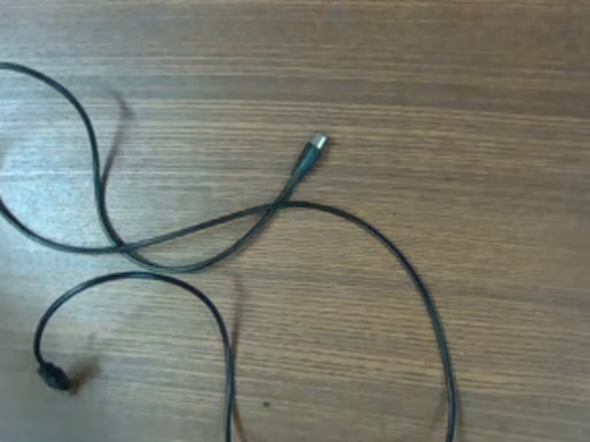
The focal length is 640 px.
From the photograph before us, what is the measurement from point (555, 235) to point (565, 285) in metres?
0.027

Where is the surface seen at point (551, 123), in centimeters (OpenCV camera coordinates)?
(13.7, -5.2, 34.6)

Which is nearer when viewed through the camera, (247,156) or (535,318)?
(535,318)

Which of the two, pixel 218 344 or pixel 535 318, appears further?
pixel 218 344

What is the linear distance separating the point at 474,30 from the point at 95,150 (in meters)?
0.226

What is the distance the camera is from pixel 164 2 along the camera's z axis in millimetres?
382

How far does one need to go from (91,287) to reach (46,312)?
0.110 feet

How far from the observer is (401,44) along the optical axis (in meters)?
0.360

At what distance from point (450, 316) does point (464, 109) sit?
11.3 centimetres

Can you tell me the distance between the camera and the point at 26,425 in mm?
382

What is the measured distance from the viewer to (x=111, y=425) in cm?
37.4

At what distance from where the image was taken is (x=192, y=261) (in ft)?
1.218

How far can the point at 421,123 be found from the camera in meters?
0.356

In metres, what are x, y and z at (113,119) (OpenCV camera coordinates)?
(-0.107, -0.060, 0.383)

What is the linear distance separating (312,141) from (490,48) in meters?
0.108

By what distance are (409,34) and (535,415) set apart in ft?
0.717

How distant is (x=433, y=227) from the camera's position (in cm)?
35.2

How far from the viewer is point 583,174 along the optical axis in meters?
0.342

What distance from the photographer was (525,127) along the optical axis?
348 millimetres

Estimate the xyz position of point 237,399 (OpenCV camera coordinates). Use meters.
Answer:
(-0.033, 0.103, 0.363)
